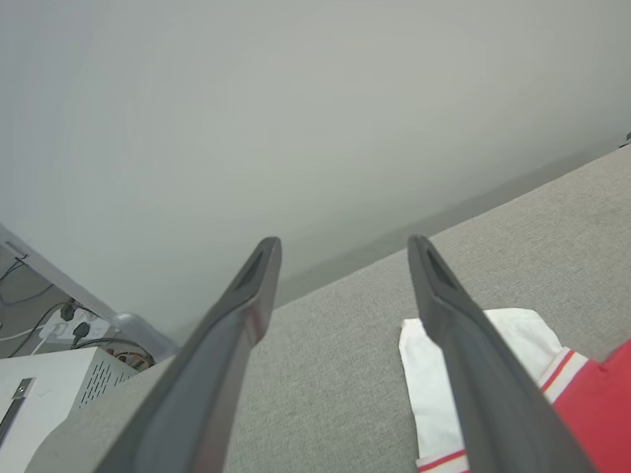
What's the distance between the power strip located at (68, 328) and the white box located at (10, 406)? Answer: 33.1 cm
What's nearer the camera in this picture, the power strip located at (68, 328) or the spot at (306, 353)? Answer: the spot at (306, 353)
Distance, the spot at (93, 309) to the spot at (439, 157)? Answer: 65.3 cm
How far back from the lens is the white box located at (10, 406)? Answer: 61.0 cm
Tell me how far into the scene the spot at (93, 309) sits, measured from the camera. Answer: 56.5 cm
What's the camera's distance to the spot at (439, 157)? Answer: 54.6 cm
